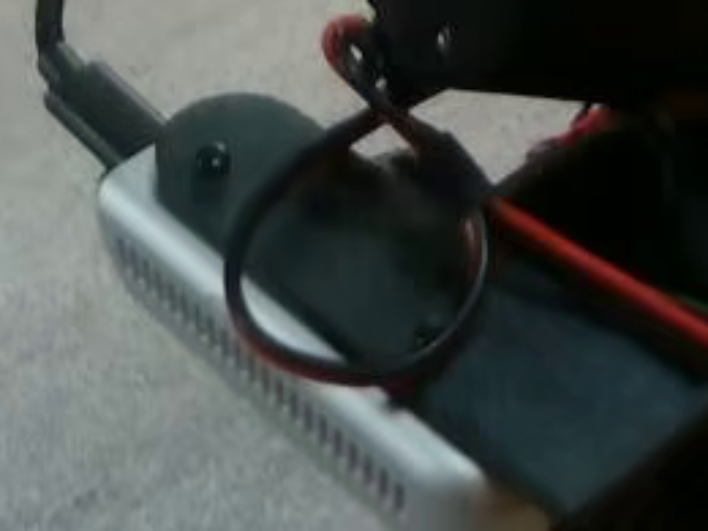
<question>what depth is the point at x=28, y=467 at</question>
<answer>44.3cm</answer>
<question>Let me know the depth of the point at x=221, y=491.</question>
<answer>43.0cm</answer>
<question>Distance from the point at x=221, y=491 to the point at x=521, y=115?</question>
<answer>18.1cm</answer>
